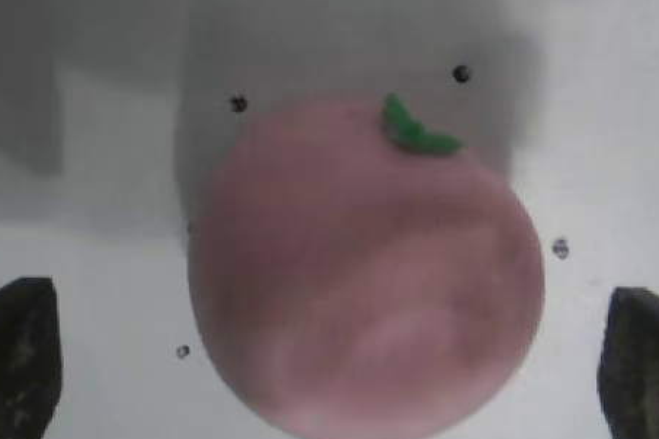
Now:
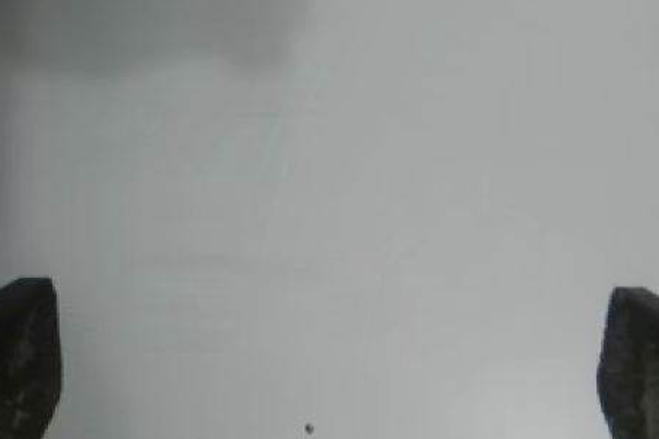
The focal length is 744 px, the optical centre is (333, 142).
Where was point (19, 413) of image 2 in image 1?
on the gripper
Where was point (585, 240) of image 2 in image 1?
out of view
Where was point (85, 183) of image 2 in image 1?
out of view
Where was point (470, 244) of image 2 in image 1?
out of view
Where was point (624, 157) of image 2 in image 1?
out of view
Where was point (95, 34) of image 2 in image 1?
out of view
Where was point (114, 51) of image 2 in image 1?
out of view
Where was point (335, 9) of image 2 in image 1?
out of view
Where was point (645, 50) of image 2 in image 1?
out of view
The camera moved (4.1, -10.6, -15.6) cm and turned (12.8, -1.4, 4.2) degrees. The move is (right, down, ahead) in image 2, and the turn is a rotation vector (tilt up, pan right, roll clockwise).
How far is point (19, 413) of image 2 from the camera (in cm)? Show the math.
Match in image 1: it moves with the camera, so can't triangulate
Depth by eye ≈ 10.6 cm
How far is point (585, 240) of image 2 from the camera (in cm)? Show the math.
Match in image 1: out of view, so can't triangulate
Depth by eye ≈ 33.5 cm
